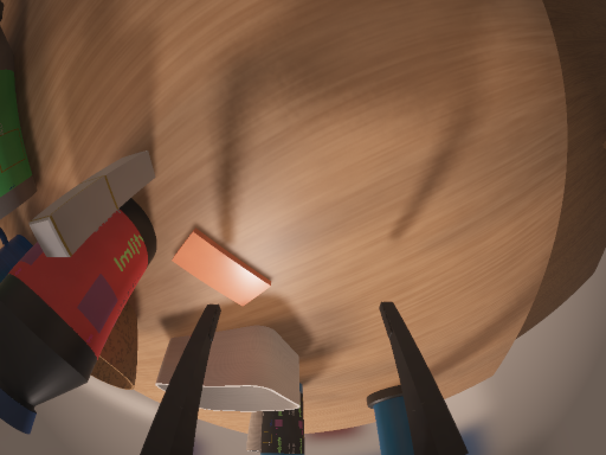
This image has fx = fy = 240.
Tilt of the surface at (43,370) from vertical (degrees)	35
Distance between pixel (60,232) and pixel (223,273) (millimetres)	111
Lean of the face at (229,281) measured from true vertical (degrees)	90
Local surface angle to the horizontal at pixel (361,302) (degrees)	0
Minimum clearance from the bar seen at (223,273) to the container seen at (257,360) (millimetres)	34
